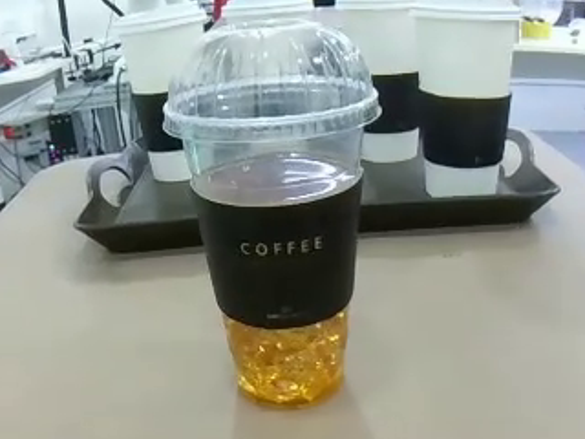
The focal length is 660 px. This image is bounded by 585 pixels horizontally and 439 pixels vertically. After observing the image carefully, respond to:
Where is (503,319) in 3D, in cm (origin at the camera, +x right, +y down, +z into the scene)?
(12.7, 5.8, 38.2)

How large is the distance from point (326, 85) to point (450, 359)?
17.1 cm

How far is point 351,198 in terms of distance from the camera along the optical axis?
0.932 ft

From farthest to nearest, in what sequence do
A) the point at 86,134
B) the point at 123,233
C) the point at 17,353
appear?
the point at 86,134 > the point at 123,233 > the point at 17,353

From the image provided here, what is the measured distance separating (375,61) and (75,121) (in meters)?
1.908

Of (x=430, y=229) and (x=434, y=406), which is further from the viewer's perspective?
(x=430, y=229)

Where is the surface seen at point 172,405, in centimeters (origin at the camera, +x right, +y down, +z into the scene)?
(-6.2, 9.4, 32.7)

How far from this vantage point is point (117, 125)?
2.353 metres

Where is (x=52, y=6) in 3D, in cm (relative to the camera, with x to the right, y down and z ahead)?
(-92.0, -85.1, 238.8)

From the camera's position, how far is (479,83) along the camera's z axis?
499mm

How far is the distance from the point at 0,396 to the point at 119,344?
0.079m

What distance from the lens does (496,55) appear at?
49.1 cm

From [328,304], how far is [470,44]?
0.286m

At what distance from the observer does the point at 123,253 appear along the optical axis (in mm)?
513

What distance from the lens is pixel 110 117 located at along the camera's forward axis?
7.674 ft

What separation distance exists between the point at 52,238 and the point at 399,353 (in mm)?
342

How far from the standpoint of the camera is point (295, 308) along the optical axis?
28.6 centimetres

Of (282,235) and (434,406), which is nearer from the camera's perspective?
(282,235)

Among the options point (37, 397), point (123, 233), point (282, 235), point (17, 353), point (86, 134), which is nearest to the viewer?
point (282, 235)

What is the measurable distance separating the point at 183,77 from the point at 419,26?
0.980ft

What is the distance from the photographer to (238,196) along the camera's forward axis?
10.46 inches

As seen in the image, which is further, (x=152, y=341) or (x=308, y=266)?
(x=152, y=341)

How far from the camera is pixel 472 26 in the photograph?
0.480m
